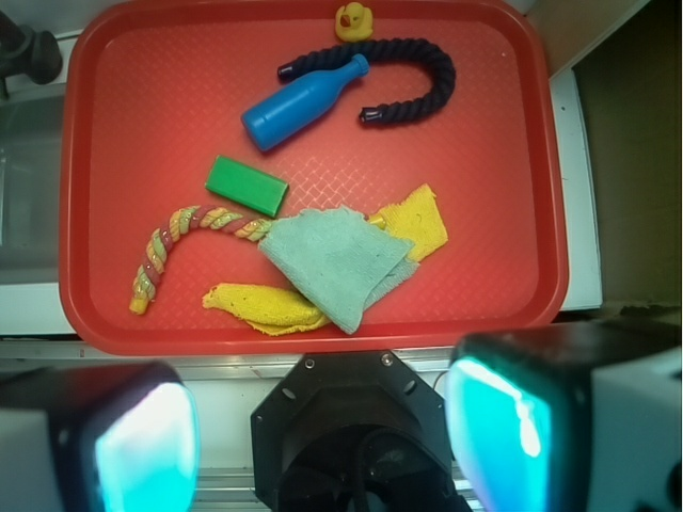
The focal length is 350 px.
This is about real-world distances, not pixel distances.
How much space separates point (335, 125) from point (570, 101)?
219mm

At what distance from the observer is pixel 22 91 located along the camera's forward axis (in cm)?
30.1

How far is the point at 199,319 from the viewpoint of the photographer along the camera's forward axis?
0.931ft

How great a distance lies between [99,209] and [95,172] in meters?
0.033

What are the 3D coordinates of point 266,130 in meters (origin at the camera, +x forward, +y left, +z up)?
(0.273, 0.045, 0.102)

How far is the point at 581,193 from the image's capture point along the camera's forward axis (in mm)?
300

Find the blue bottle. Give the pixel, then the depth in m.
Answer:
(300, 100), 0.274 m

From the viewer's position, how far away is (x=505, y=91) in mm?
304

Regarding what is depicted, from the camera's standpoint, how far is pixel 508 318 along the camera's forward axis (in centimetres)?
28.9

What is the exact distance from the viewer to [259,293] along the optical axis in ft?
0.910

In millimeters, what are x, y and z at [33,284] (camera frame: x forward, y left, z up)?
(295, 259, -21)

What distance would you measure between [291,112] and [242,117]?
0.127 ft

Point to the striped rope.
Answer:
(157,251)

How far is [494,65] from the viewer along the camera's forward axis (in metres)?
0.305

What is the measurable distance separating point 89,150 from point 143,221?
80mm

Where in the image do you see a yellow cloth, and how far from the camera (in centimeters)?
(267, 306), 27.4 centimeters

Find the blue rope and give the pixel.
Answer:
[445,77]

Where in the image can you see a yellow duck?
(353, 20)

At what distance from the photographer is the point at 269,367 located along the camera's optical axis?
286 millimetres

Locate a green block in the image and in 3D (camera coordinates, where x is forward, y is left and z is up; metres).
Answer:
(247, 185), at (0.281, 0.062, 0.061)
